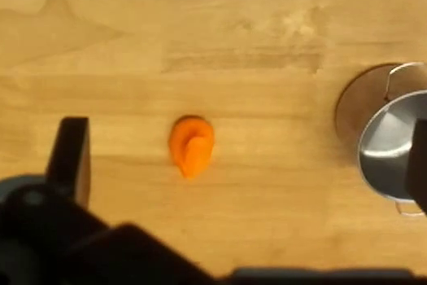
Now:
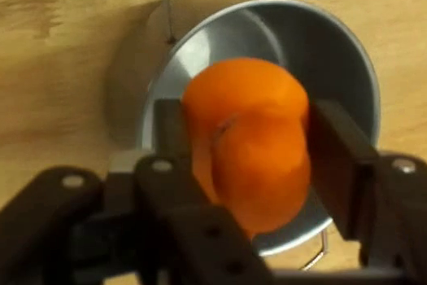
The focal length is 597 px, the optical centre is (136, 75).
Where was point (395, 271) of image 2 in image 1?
on the gripper
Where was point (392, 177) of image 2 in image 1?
on the gripper
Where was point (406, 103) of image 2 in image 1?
out of view
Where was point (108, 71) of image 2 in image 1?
[340, 94]
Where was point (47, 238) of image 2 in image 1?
on the gripper
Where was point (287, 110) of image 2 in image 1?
out of view
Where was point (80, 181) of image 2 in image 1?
on the gripper
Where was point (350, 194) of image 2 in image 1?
on the gripper
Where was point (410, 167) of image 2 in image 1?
on the gripper
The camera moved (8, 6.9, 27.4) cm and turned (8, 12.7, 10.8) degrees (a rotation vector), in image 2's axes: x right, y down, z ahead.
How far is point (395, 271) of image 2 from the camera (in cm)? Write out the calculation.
Same point in image 1: it moves with the camera, so can't triangulate
Depth by eye ~ 9.8 cm
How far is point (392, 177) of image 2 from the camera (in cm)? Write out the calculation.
Same point in image 1: it moves with the camera, so can't triangulate
Depth by eye ~ 12.2 cm
